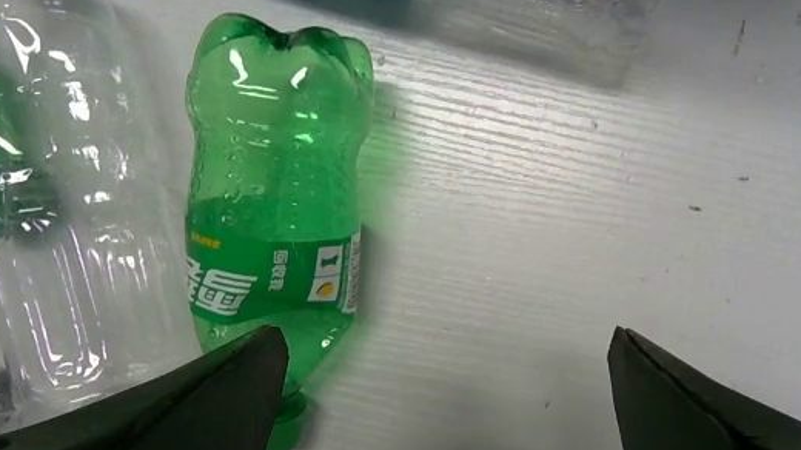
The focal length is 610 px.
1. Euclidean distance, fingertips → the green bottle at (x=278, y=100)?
0.096m
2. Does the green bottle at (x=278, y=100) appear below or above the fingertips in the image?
above
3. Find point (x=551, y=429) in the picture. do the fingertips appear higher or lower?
higher
